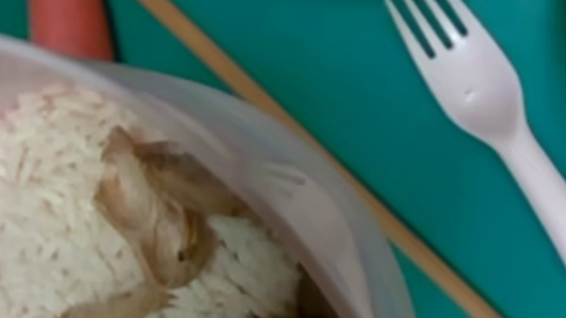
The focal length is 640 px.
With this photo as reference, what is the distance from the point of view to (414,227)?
8.27 inches

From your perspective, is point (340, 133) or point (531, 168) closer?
point (531, 168)

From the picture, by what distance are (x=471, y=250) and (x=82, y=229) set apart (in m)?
0.137

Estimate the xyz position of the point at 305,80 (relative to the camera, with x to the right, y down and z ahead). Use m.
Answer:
(0.008, -0.026, 0.215)

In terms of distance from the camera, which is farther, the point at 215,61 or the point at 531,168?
the point at 215,61

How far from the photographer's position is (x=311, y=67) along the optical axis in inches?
8.41

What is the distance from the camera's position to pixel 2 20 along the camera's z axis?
23.0 cm

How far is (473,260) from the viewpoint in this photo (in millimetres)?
206

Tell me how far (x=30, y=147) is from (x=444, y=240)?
0.451ft

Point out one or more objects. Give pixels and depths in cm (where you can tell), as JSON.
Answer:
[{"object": "thin wooden stick", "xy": [387, 221]}, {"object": "white plastic fork", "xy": [545, 203], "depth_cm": 19.1}]

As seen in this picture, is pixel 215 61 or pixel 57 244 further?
pixel 215 61

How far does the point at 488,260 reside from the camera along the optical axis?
0.672 feet

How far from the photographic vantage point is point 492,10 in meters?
0.195

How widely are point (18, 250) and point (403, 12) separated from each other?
0.443 ft

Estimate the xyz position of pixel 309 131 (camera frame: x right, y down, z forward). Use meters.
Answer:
(0.010, -0.009, 0.216)

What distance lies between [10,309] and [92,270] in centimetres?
1.9

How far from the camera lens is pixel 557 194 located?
190 mm

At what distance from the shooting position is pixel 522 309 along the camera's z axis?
204 mm
